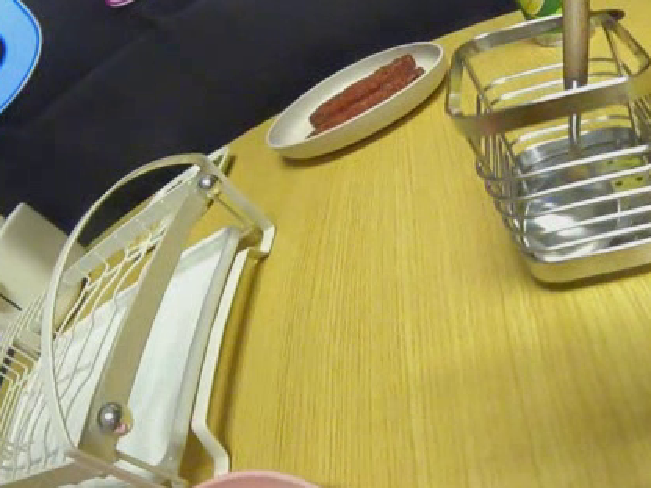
Which object, pixel <639, 340> or pixel <438, 10>, has more distance to the camera?
Pixel <438, 10>.

Need depth of pixel <648, 71> from the camera.
Roughly 13.5 centimetres.

In this picture, how far from the camera is pixel <69, 321>?
Roughly 62.7 centimetres.

Which object, pixel <561, 280> or pixel <643, 150>, has more distance to the camera?
Pixel <561, 280>.

Depth reading at pixel <230, 482>?
Roughly 20.3 centimetres.

Kindly provide the distance between pixel <639, 340> and pixel <643, 150>.
Roughly 8.2 centimetres.

How far apart, point to point, are pixel <69, 321> and pixel <648, 71>?
Roughly 68.7 centimetres.

